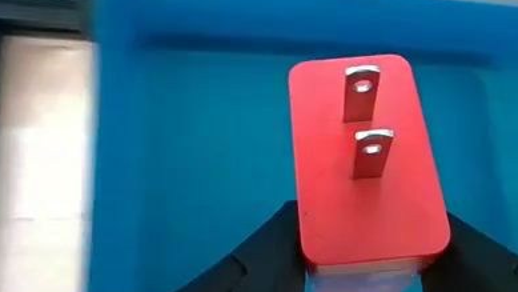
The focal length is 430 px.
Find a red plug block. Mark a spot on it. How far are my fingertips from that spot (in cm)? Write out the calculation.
Where the fingertips would meet: at (359, 221), depth ≈ 11.0 cm
Red plug block: at (368, 162), depth ≈ 8.0 cm
Ahead = object depth - fingertip depth = 8.0 - 11.0 = -3.0 cm
Right of the fingertips ≈ -0.1 cm
Down from the fingertips ≈ -1.6 cm
Straight-line distance = √(ahead² + right² + down²) = √((-3.0)² + (-0.1)² + (-1.6)²) = 3.4 cm
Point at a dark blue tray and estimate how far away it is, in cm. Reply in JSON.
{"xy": [184, 170], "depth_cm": 24.3}
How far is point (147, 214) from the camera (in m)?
0.232
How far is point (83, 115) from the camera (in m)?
0.235
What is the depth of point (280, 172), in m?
0.258
